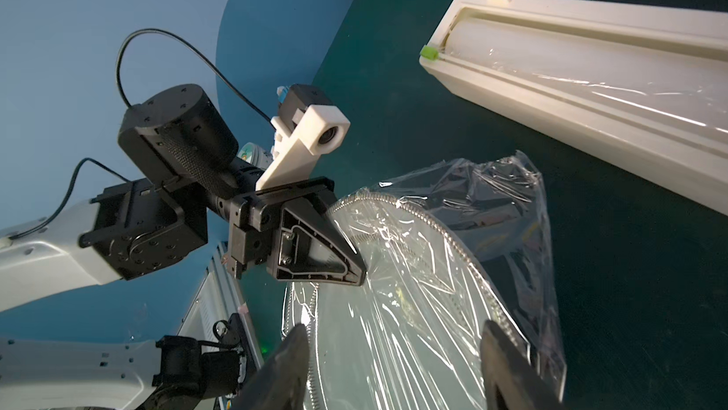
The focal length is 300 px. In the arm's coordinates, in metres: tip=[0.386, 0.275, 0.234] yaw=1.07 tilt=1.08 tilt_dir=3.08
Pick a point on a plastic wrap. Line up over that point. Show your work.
Plastic wrap: pixel (451, 223)
Spot straight below the gripper: (558, 347)
Offset right in the image ~ -0.007 m
Offset up in the image ~ 0.058 m
Image right, in the arm's axes = (cos(yaw), sin(yaw)) = (cos(1.07), sin(1.07)) = (0.480, 0.877)
Image up, in the arm's axes = (-sin(yaw), cos(yaw)) = (-0.877, 0.480)
Move = offset right * image right + offset up * image up = -0.007 * (0.480, 0.877) + 0.058 * (-0.877, 0.480) = (-0.054, 0.022) m
New position = tip + move = (0.386, 0.275) + (-0.054, 0.022) = (0.332, 0.297) m
Distance to move = sqrt((-0.054)**2 + 0.022**2) = 0.058 m
Lined up before moving (within 0.02 m)? 0.058 >= 0.02, so no
